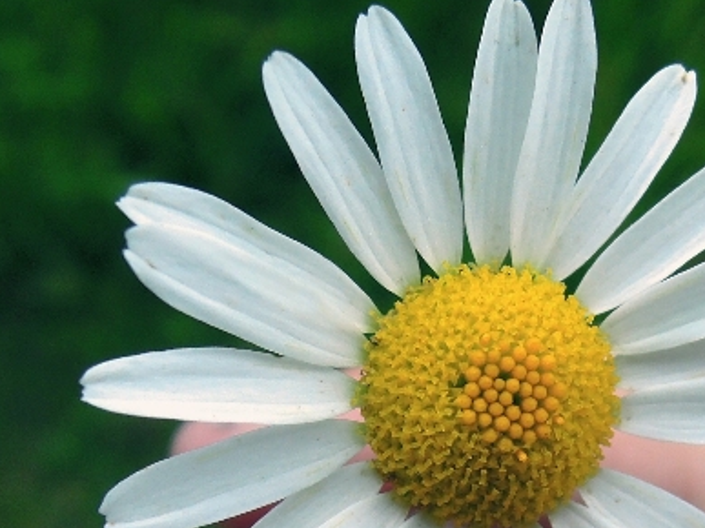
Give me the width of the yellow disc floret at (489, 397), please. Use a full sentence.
The true width of the yellow disc floret at (489, 397) is 1.5 centimeters.
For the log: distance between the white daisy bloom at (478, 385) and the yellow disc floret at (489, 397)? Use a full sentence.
distance from the white daisy bloom at (478, 385) to the yellow disc floret at (489, 397) is roughly 0.1 centimeters
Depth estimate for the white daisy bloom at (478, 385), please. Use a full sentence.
The distance from the camera to the white daisy bloom at (478, 385) is 9.6 centimeters.
